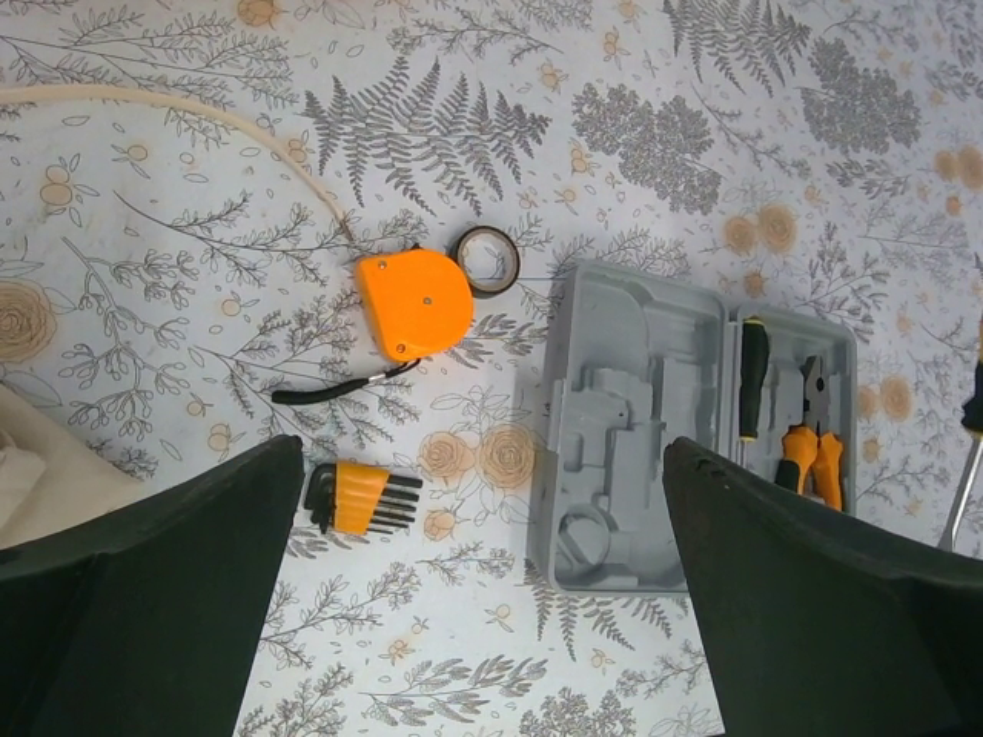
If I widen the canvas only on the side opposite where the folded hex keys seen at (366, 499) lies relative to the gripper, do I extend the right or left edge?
right
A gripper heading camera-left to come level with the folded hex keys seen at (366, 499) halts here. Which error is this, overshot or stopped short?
stopped short
